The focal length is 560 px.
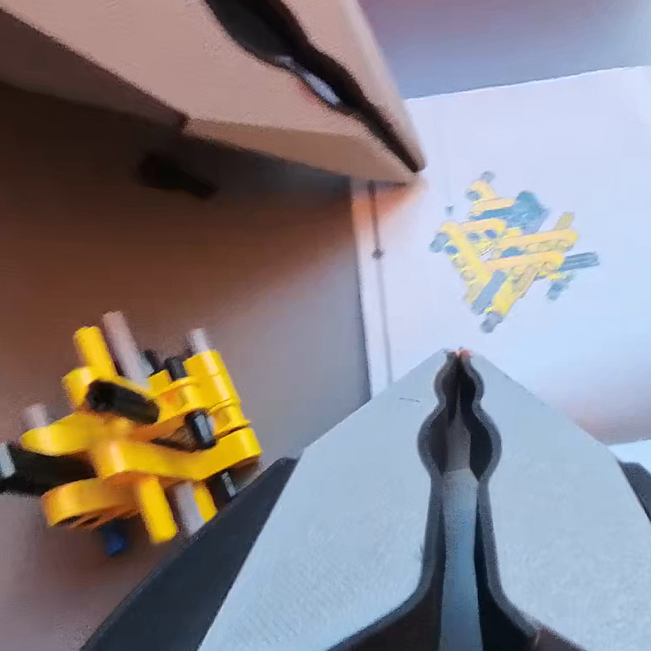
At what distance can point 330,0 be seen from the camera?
15.3 cm

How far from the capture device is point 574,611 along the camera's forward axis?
60 millimetres

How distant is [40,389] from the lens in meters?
0.19

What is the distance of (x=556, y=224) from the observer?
16.5cm

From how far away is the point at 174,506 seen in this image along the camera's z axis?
0.533 ft

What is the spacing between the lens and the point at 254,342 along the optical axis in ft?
0.58

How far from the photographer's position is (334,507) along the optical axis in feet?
0.28

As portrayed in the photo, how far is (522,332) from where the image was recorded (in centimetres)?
15.5

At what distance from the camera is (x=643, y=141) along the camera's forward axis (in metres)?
0.17
